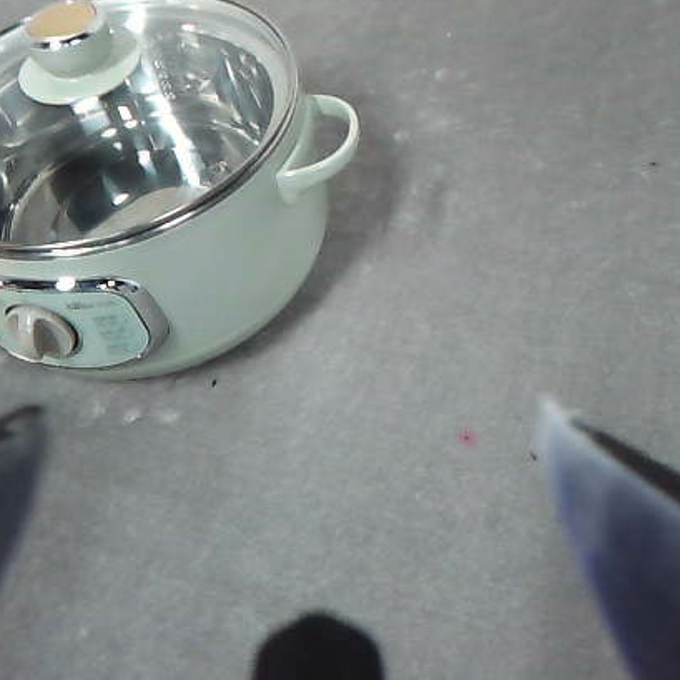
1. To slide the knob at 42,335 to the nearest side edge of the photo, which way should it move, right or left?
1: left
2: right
1
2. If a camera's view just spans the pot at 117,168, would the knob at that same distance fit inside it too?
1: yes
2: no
1
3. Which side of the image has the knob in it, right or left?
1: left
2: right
1
